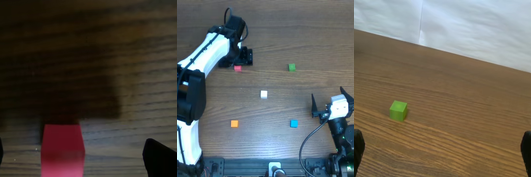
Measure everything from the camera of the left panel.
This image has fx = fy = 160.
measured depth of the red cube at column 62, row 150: 90 millimetres
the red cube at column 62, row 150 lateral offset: 4 millimetres left
